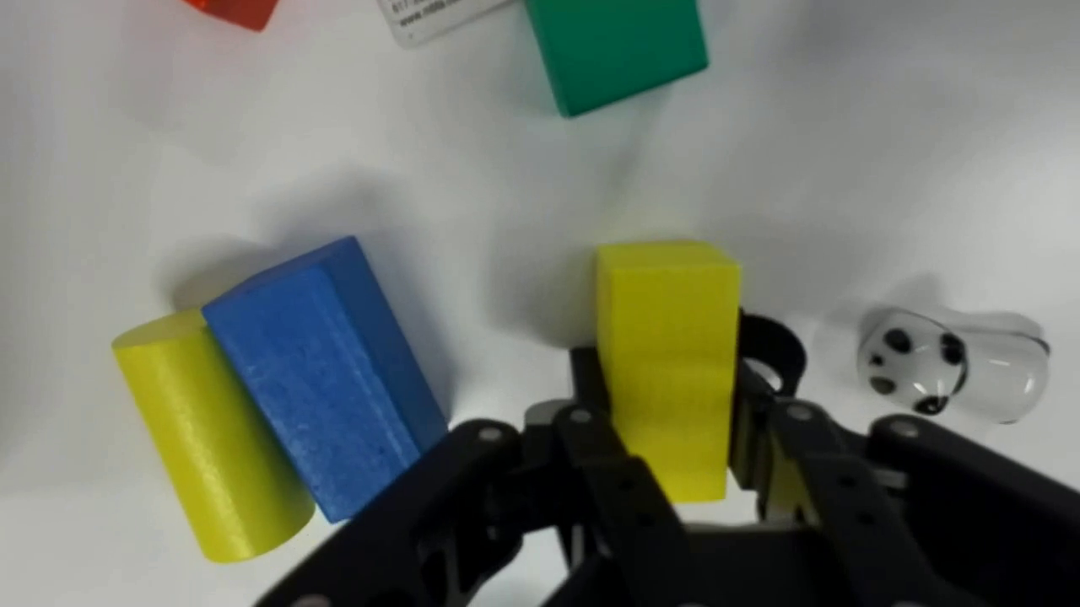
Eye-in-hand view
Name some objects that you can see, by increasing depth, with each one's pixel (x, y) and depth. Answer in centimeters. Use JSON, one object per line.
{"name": "green block", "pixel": [596, 54], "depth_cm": 11.9}
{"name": "blue rectangular block", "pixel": [314, 338], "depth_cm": 13.3}
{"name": "yellow cylinder", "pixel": [238, 491], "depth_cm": 14.6}
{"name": "black ring", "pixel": [769, 341], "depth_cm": 16.6}

